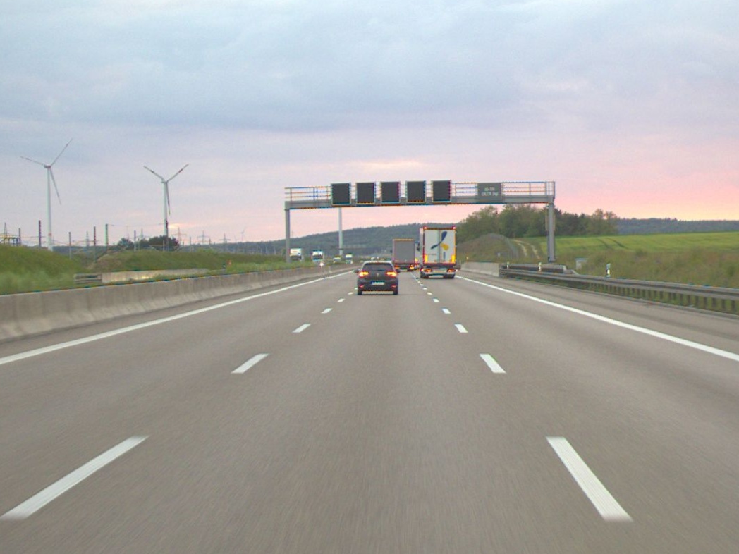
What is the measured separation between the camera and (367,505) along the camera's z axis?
1457 cm

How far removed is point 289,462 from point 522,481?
2.31 meters

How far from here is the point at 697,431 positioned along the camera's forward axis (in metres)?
20.5

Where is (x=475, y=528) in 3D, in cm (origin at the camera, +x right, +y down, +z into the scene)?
(59, 139, 1337)

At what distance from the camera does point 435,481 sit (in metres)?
16.0

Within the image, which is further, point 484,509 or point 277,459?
point 277,459

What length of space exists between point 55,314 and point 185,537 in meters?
34.1

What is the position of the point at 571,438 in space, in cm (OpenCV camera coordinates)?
(165, 131, 1974)

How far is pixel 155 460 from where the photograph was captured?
57.8 feet

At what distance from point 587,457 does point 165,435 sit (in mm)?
4078

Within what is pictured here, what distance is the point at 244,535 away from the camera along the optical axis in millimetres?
13036

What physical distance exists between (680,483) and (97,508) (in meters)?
3.96

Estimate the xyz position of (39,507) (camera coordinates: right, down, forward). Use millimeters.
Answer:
(-1968, 1368, 14451)

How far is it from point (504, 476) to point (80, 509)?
10.8 ft

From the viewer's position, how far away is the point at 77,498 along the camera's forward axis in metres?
14.9

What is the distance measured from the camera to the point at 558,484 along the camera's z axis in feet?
51.6

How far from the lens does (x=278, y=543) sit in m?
12.6

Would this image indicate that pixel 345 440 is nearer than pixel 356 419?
Yes

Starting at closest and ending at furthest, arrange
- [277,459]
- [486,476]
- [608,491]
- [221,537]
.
[221,537]
[608,491]
[486,476]
[277,459]

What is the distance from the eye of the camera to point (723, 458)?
1788cm

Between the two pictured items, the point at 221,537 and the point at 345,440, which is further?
the point at 345,440

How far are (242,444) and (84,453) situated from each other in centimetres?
139

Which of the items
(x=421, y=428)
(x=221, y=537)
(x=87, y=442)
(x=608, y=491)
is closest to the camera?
(x=221, y=537)
